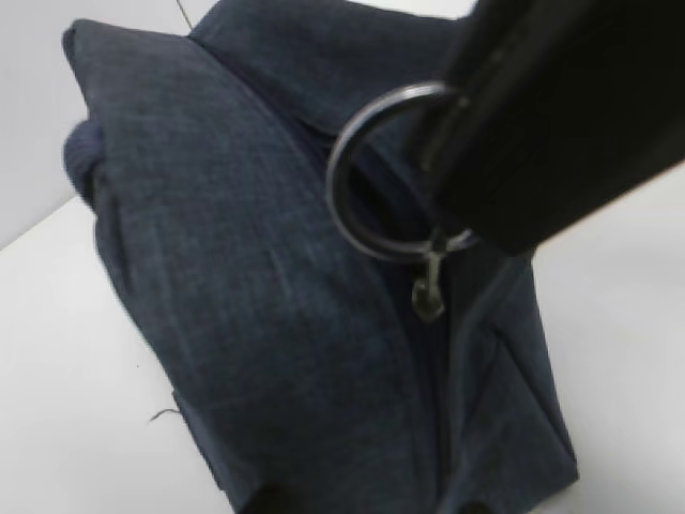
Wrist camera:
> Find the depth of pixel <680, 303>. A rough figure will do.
Roughly 265 mm from the viewpoint.
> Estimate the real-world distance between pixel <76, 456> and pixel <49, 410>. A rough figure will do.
Somewhere around 48 mm.
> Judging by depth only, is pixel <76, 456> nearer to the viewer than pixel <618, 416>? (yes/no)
no
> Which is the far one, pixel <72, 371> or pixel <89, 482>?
Pixel <72, 371> is farther.
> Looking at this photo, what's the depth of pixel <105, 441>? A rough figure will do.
I'd say 315 mm.
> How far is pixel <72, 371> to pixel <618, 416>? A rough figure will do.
My estimate is 332 mm.
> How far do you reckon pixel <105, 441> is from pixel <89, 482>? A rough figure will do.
Best guess: 23 mm.
